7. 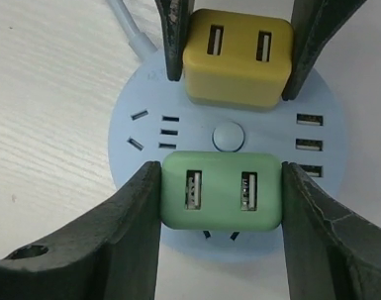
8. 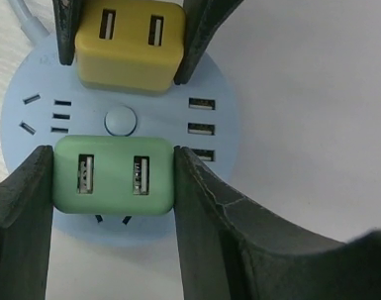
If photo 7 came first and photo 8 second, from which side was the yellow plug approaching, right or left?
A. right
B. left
A
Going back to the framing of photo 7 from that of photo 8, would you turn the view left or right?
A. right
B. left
B
